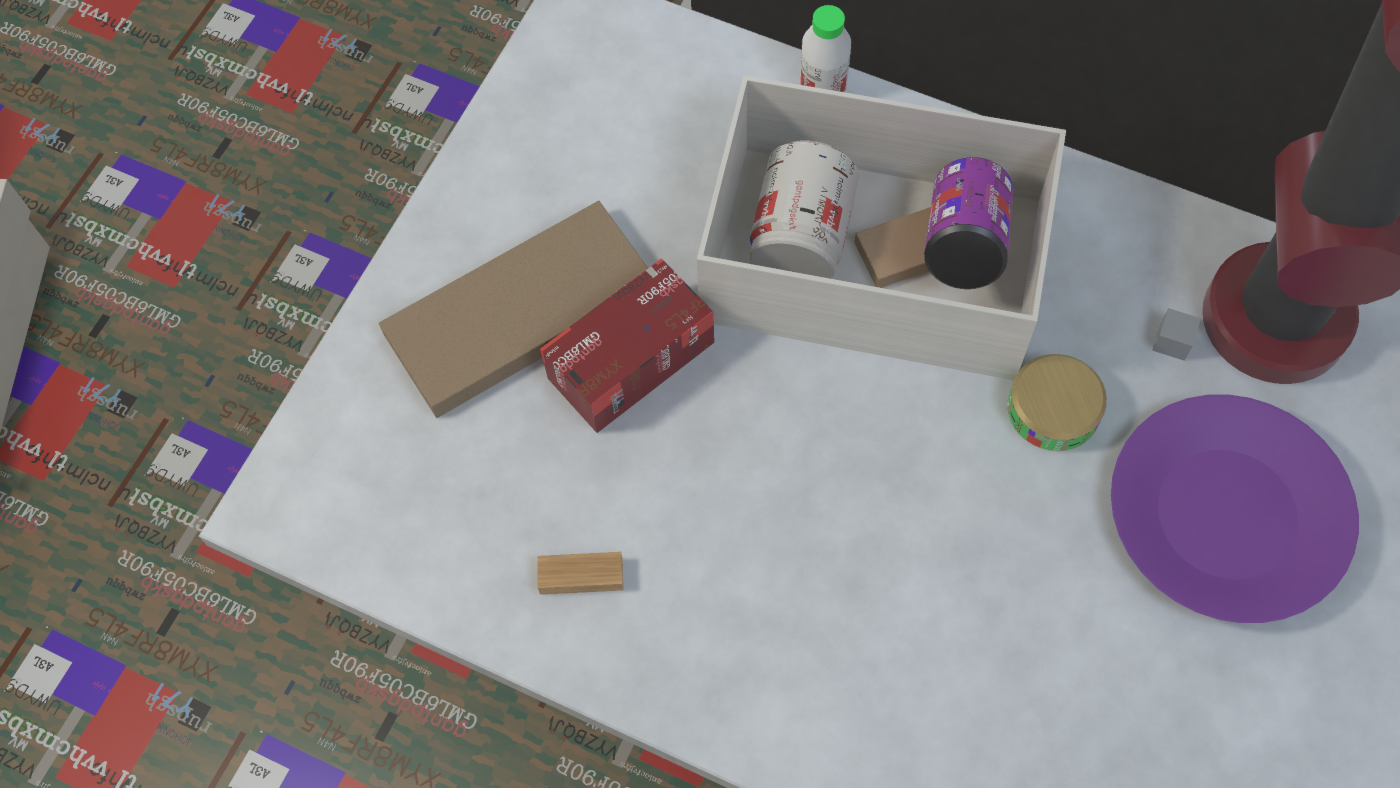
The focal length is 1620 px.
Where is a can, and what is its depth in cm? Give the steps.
Location: (969, 223)
Opposite edges: (963, 288), (975, 157)
Apparent span = sqrt((975 - 963)^2 + (288 - 157)^2) = 132 px
True span ≈ 12.5 cm
Distance = focal length * true span / apparent span = 1620 * 12.5 / 132 = 153.4 cm
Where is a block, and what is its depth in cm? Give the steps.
Location: (580, 573)
Opposite edges: (538, 575), (622, 570)
Apparent span = sqrt((622 - 538)^2 + (575 - 570)^2) = 84 px
True span ≈ 7.3 cm
Distance = focal length * true span / apparent span = 1620 * 7.3 / 84 = 140.8 cm
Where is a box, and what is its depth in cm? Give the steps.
Location: (510, 308)
Opposite edges: (407, 370), (630, 243)
Apparent span = sqrt((630 - 407)^2 + (370 - 243)^2) = 257 px
True span ≈ 24.2 cm
Distance = focal length * true span / apparent span = 1620 * 24.2 / 257 = 152.5 cm
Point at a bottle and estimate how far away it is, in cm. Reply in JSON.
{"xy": [826, 51], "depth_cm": 154.6}
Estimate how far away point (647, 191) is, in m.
1.597
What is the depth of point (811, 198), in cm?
148.5
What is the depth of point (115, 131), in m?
2.654
